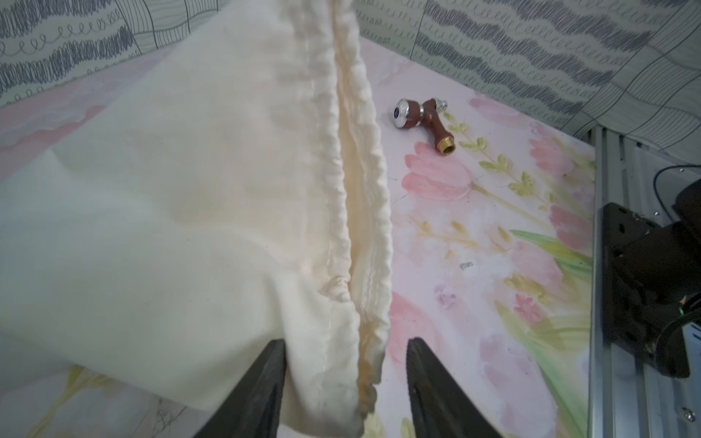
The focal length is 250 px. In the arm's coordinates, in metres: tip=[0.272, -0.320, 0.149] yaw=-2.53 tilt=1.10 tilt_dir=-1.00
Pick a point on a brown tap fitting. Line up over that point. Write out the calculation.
Brown tap fitting: at (420, 116)
Spot straight below the gripper: (346, 351)
Error right in the picture ≈ 0.124 m
Error up in the picture ≈ 0.318 m
Picture right, in the arm's axes = (cos(yaw), sin(yaw)) = (cos(-2.53), sin(-2.53)) = (-0.819, -0.574)
Picture up, in the arm's axes = (-sin(yaw), cos(yaw)) = (0.574, -0.819)
Move = error right × picture right + error up × picture up = 0.124 × (-0.819, -0.574) + 0.318 × (0.574, -0.819) = (0.081, -0.332) m
New position = tip + move = (0.272, -0.320) + (0.081, -0.332) = (0.353, -0.652) m
Length of the move = √(0.081² + (-0.332)²) = 0.342 m
Already lined up (within 0.02 m)? 0.342 ≥ 0.02, so no
